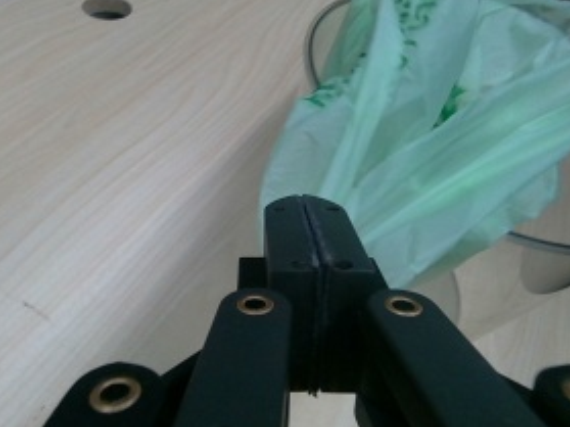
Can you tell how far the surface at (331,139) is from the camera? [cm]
17.0

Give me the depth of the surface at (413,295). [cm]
7.9

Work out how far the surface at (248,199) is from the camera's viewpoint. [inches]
13.0

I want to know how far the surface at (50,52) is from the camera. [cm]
38.5

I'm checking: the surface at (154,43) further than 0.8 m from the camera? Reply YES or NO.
NO.

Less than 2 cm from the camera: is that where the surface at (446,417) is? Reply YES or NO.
NO.

